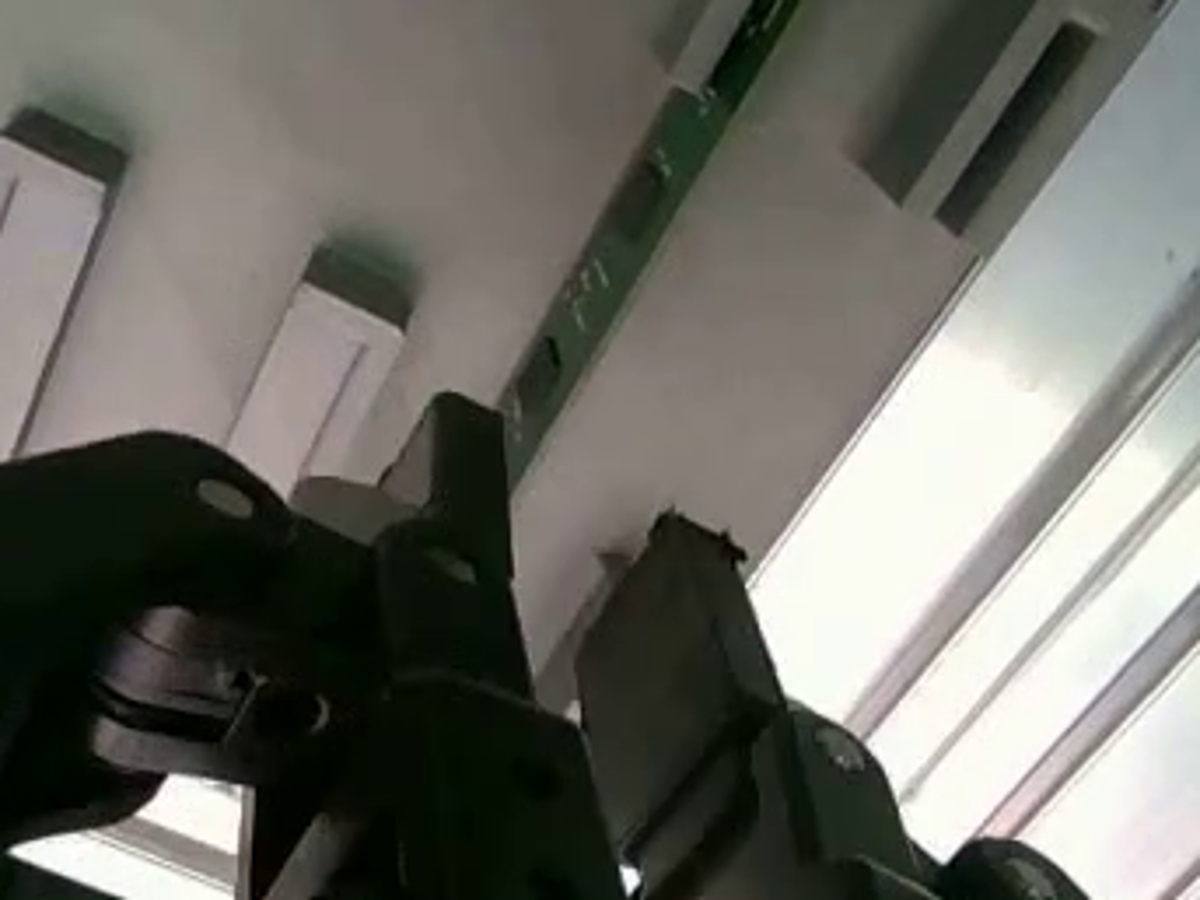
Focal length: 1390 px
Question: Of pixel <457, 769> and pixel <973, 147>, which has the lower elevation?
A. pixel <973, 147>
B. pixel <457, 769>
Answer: A

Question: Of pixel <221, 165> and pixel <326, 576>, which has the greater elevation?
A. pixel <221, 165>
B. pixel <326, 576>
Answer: B

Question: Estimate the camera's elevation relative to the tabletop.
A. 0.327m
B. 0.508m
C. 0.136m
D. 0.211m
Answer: D

